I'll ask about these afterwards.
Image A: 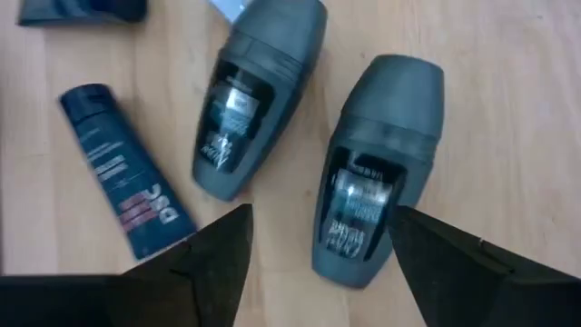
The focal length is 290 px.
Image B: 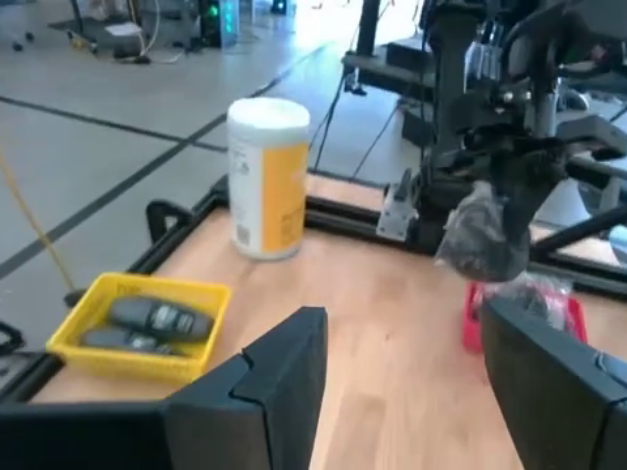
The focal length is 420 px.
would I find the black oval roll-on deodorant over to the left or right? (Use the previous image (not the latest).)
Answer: right
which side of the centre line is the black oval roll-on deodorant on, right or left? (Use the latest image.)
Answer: left
